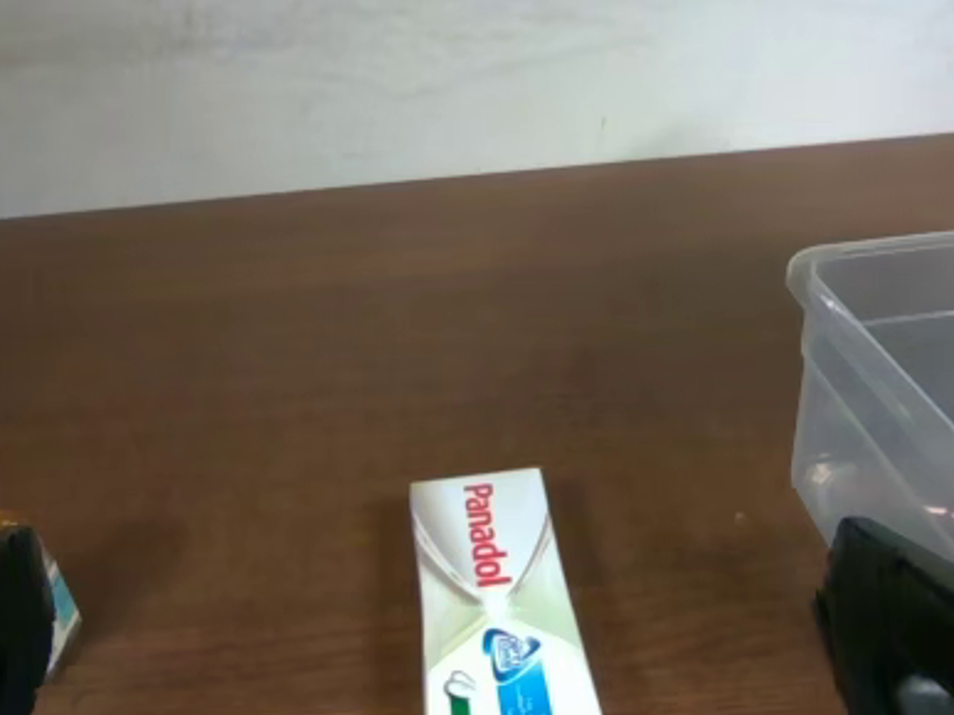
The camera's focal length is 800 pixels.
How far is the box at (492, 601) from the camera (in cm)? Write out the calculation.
Physical size ≈ 4.6 cm
Endpoints: (422, 606), (568, 596)
Size in pixels = sqrt((568 - 422)^2 + (606 - 596)^2) = 146 px
Depth = focal length * physical size / size in pixels = 800 * 4.6 / 146 = 25.2 cm
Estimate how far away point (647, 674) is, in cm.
25.8
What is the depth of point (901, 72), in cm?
59.9
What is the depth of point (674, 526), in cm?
31.0
